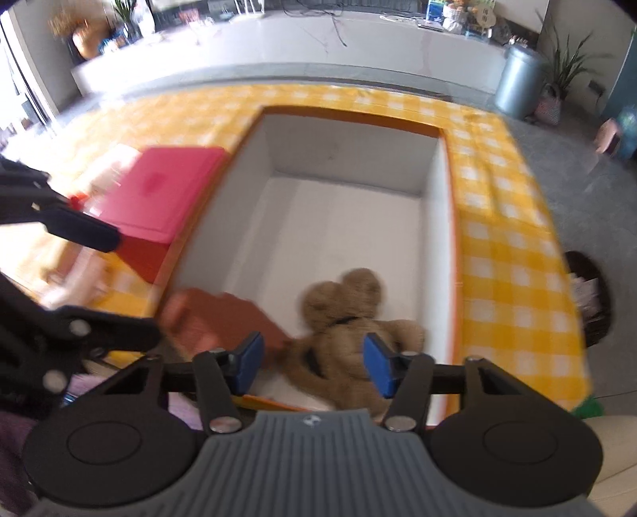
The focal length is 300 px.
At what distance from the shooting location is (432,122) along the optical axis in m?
0.461

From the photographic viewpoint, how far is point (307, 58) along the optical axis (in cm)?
138.9

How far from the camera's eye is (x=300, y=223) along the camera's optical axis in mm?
357

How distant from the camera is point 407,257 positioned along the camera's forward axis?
0.330 metres

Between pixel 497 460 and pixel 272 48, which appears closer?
pixel 497 460

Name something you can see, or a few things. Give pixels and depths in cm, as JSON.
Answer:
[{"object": "brick-red ridged sponge block", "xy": [215, 318], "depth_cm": 20.3}, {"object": "brown teddy bear", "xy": [342, 313], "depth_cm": 25.7}, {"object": "pink lidded container", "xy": [159, 191], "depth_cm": 24.1}]

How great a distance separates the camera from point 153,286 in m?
0.323

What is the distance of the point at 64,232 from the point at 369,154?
31.5 cm

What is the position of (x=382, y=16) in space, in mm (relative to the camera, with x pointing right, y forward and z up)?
(376, 1183, 1399)

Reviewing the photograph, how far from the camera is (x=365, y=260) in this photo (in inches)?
13.01

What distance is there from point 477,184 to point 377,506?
449 mm

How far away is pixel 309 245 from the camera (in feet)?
1.124

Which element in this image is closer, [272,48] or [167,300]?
[167,300]

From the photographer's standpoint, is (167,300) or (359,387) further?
(359,387)

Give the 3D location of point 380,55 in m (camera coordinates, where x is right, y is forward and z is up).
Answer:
(0.357, 1.293, 1.157)

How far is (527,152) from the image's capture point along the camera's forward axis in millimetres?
1046

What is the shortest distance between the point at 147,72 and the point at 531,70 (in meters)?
2.343

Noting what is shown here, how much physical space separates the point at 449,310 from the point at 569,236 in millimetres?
1095
